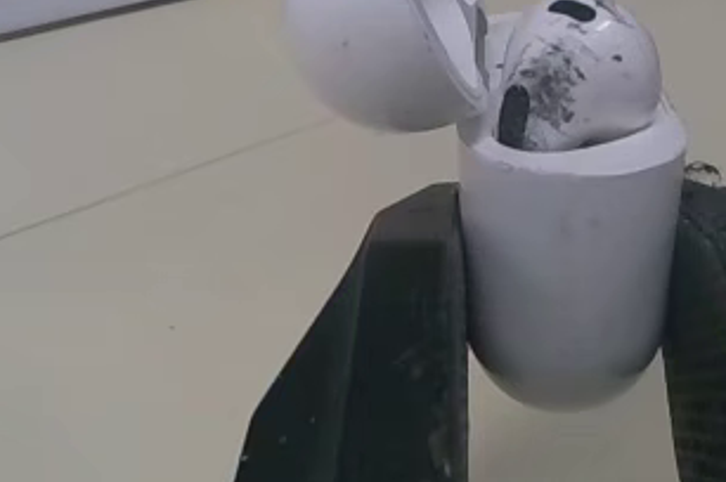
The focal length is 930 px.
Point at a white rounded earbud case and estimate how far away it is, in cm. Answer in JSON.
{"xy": [571, 213], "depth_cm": 7.5}
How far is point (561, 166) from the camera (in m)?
0.075
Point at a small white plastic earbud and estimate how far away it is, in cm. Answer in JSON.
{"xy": [582, 79], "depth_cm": 7.6}
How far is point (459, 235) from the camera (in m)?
0.082
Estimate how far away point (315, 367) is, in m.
0.067
